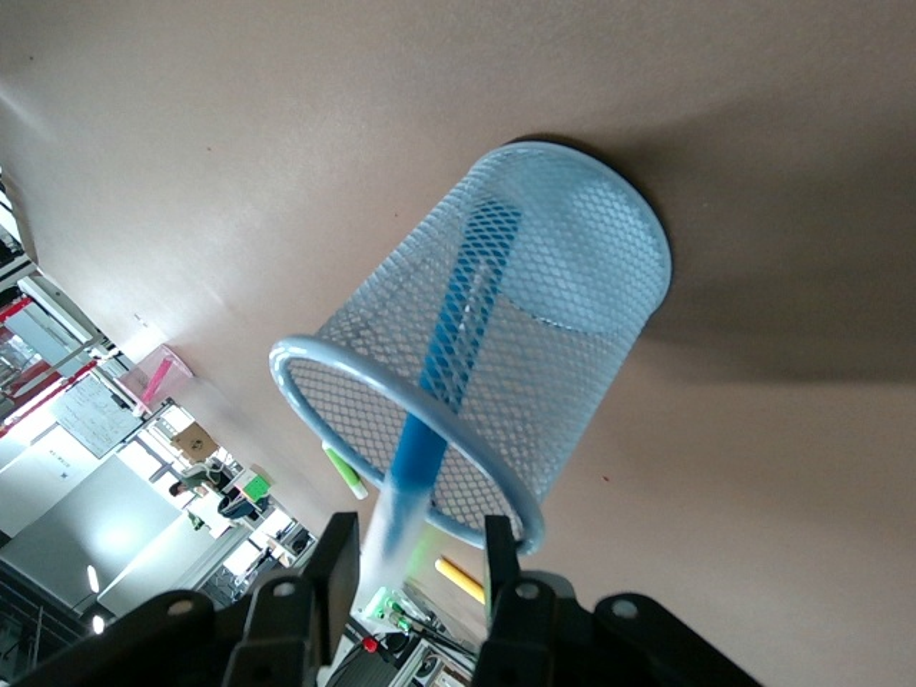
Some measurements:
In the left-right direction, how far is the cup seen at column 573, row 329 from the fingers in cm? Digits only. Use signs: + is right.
3.9
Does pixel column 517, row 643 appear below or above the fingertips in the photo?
below
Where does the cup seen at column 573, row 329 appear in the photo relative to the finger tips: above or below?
above
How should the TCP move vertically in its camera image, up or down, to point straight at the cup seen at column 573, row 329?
up
